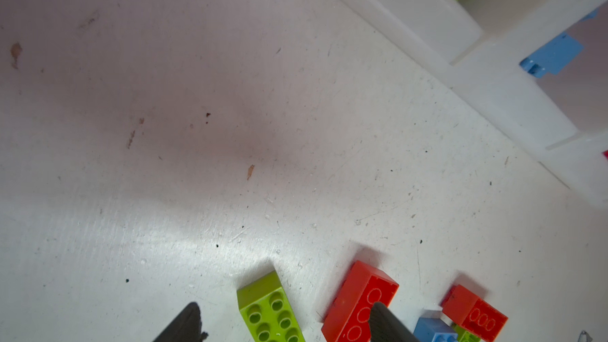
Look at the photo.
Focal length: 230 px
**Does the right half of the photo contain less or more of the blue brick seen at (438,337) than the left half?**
More.

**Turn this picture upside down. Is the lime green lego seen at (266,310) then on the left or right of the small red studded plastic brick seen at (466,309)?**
Right.

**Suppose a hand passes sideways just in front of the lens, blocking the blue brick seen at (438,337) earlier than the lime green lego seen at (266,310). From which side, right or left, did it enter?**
Right.

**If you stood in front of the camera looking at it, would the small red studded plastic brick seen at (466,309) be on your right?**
No.

